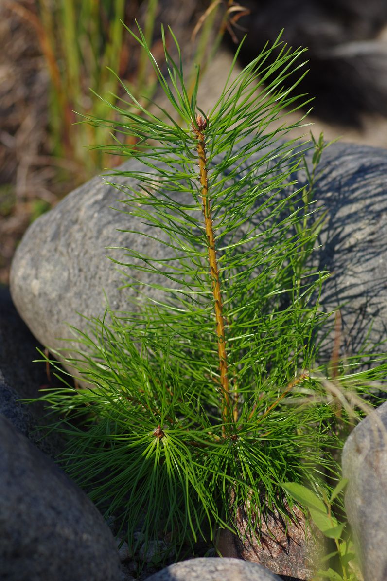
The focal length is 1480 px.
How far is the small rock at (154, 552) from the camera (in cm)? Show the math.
Opposite edges: (139, 551), (173, 551)
True size ≈ 2.5 cm
Size in the image = 173 - 139 = 34 px
Depth = focal length * true size / size in the image = 1480 * 2.5 / 34 = 108.8 cm
